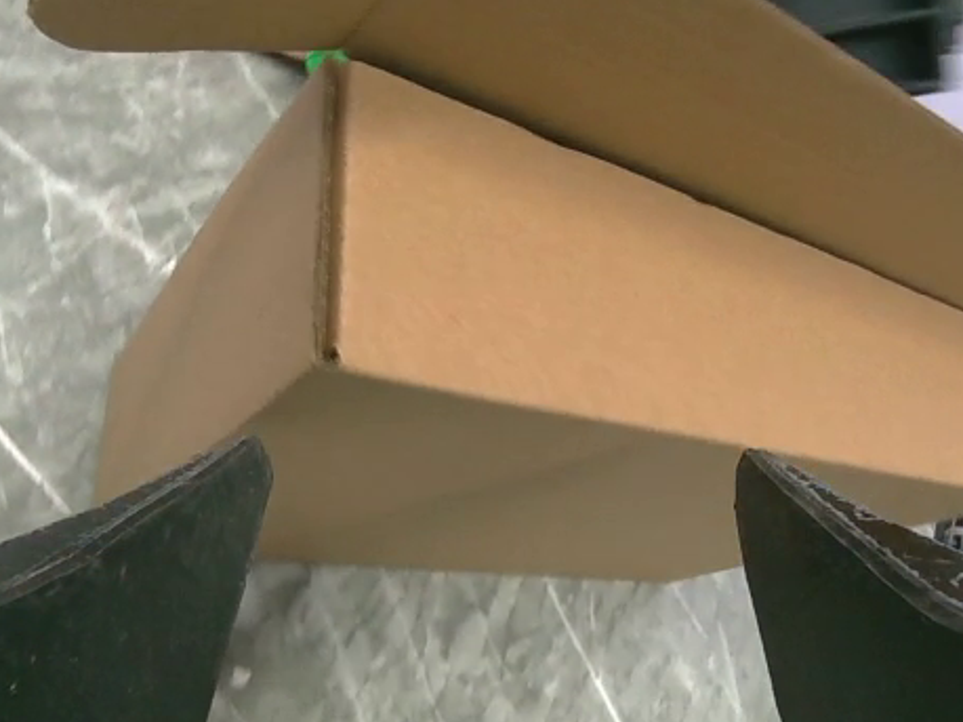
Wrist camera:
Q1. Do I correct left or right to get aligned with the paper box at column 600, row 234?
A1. The paper box at column 600, row 234? right.

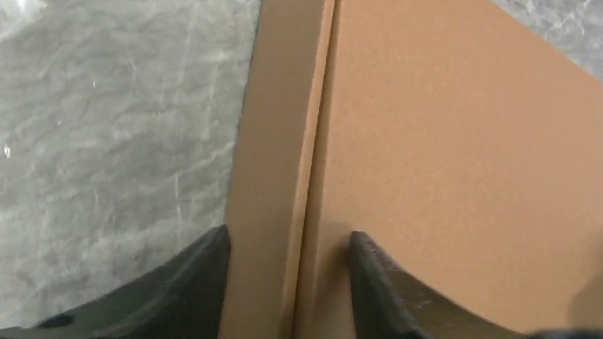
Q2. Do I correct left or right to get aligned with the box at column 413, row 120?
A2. The box at column 413, row 120? right.

